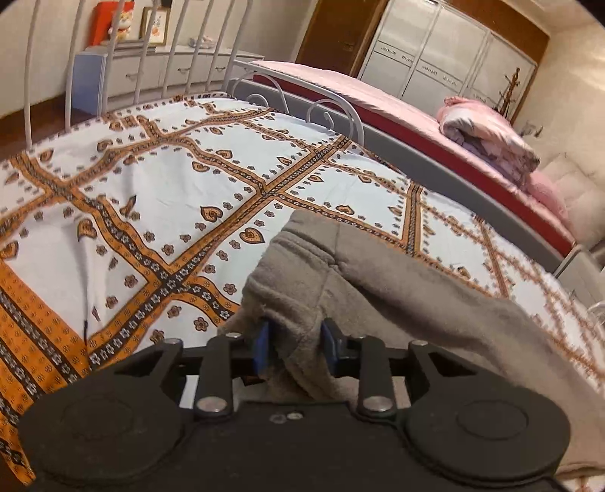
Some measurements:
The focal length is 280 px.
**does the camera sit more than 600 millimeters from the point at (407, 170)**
Yes

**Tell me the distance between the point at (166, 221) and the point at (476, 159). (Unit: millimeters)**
1311

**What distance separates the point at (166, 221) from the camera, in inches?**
10.2

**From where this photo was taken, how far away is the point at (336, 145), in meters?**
0.582

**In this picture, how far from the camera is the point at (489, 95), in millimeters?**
2576

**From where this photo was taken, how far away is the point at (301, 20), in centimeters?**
303.9

